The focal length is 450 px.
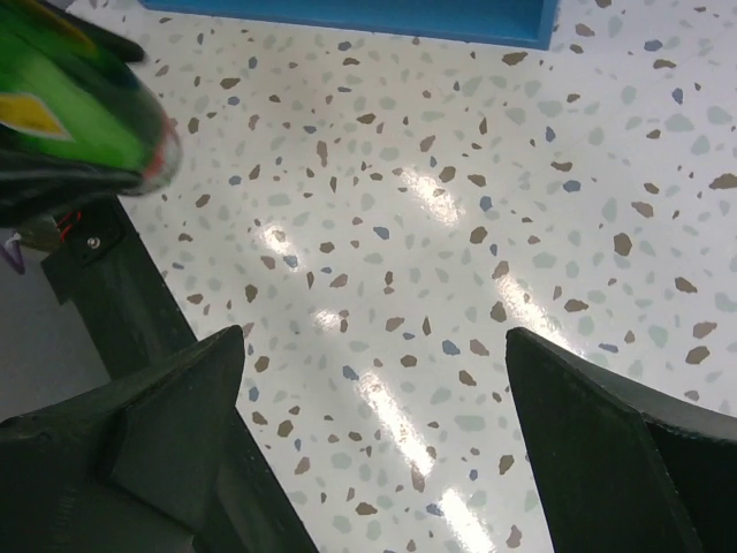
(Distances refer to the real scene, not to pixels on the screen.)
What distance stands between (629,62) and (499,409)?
0.36 meters

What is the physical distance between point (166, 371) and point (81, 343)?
0.52 metres

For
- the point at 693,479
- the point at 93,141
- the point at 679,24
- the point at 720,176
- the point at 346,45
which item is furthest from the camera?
the point at 346,45

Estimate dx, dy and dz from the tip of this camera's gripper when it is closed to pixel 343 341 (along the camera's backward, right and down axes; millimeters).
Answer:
(-311, -33, 41)

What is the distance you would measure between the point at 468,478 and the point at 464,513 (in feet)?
0.10

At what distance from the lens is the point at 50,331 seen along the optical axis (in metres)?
0.54

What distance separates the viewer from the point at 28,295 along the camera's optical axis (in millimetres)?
558

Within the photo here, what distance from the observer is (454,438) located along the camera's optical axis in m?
0.42

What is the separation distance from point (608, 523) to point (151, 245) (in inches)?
21.75

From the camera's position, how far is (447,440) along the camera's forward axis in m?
0.42

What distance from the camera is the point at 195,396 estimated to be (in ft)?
0.36

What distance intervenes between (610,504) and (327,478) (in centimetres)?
40.2

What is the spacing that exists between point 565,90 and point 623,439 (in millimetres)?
449

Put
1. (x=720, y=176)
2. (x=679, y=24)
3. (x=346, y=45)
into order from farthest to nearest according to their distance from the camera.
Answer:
(x=346, y=45), (x=679, y=24), (x=720, y=176)

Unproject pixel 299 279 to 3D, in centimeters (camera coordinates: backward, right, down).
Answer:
(-48.1, -8.2, -0.4)

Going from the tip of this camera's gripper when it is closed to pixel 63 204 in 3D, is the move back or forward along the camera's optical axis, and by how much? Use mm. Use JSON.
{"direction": "forward", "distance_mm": 97}

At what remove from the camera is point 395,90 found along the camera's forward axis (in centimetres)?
48.7

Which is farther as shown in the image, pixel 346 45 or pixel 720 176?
pixel 346 45

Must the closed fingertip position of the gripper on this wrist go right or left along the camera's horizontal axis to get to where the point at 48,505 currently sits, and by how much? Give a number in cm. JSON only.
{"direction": "left", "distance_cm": 4.5}

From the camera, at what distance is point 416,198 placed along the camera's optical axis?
0.46 meters

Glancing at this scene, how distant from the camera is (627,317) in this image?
1.320 ft

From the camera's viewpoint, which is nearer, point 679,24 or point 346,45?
point 679,24

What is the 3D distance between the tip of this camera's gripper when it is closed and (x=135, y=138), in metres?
0.18

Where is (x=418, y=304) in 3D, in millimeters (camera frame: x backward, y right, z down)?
(-448, 40, 21)

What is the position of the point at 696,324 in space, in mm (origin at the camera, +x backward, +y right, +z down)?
(-389, 277, 35)

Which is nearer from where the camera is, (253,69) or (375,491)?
(375,491)

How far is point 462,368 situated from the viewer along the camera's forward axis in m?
0.43
